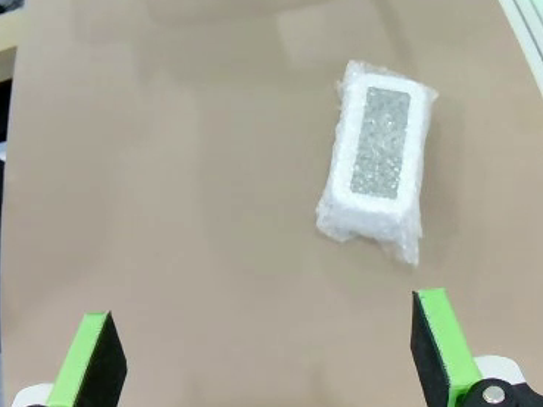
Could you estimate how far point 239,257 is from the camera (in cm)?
49.3

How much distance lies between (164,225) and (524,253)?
0.347m

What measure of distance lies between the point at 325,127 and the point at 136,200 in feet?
0.669

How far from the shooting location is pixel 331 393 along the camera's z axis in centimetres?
44.4

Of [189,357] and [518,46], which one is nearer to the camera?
[189,357]

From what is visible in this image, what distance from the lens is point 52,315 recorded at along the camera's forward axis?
48.6cm

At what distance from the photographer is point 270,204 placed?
50.8cm

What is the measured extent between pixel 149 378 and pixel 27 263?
0.175 m

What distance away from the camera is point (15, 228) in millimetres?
521

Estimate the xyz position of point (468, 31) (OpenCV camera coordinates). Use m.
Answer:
(0.226, -0.193, 0.560)

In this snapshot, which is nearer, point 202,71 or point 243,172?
point 243,172

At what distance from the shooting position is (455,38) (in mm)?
558

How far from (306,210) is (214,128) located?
0.427ft

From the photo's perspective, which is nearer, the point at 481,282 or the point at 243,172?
the point at 481,282

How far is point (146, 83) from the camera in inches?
22.41

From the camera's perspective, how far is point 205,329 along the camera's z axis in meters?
0.472

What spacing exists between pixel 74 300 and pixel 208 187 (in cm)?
17.3

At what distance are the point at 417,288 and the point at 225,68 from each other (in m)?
0.305

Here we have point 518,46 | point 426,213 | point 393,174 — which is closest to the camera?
point 393,174

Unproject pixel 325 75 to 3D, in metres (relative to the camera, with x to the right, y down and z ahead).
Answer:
(0.058, -0.135, 0.554)

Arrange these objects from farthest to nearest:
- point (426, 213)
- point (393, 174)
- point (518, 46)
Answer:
1. point (518, 46)
2. point (426, 213)
3. point (393, 174)

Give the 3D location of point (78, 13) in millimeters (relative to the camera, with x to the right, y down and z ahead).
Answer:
(-244, -238, 617)

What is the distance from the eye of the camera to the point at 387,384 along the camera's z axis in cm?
44.3
